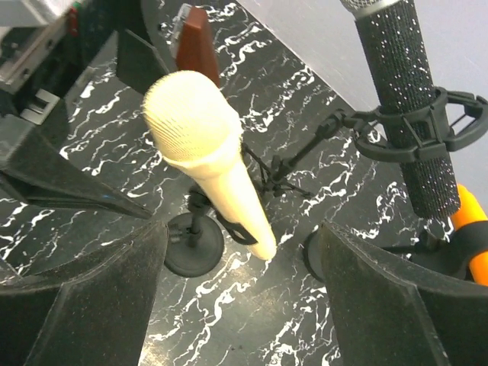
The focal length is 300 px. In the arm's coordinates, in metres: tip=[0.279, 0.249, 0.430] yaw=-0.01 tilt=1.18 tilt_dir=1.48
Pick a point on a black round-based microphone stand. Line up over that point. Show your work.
Black round-based microphone stand: at (195, 248)
Going straight down, the gripper lands at: (198, 266)
Gap right in the image ≈ -0.006 m
Gap up in the image ≈ 0.031 m
Image right, in the arm's axes = (cos(yaw), sin(yaw)) = (cos(-0.01), sin(-0.01)) = (1.000, -0.010)
Image up, in the arm's axes = (-sin(yaw), cos(yaw)) = (0.010, 1.000)
Move = gap right * image right + gap up * image up = -0.006 * (1.000, -0.010) + 0.031 * (0.010, 1.000) = (-0.006, 0.031) m
Target = tip + move = (0.279, 0.249) + (-0.006, 0.031) = (0.273, 0.280) m
Distance to move = sqrt((-0.006)^2 + 0.031^2) = 0.032 m
Lined up to begin with (within 0.02 m)? 0.032 >= 0.02, so no
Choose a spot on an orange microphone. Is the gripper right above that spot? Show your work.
Orange microphone: at (470, 213)
Going straight down, the gripper lands at: (198, 266)
Gap right in the image ≈ 0.270 m
Gap up in the image ≈ 0.043 m
Image right, in the arm's axes = (cos(yaw), sin(yaw)) = (cos(-0.01), sin(-0.01)) = (1.000, -0.010)
Image up, in the arm's axes = (-sin(yaw), cos(yaw)) = (0.010, 1.000)
Move = gap right * image right + gap up * image up = 0.270 * (1.000, -0.010) + 0.043 * (0.010, 1.000) = (0.270, 0.040) m
Target = tip + move = (0.279, 0.249) + (0.270, 0.040) = (0.549, 0.289) m
Distance to move = sqrt(0.270^2 + 0.040^2) = 0.273 m
Lined up (within 0.02 m)? 0.273 >= 0.02, so no
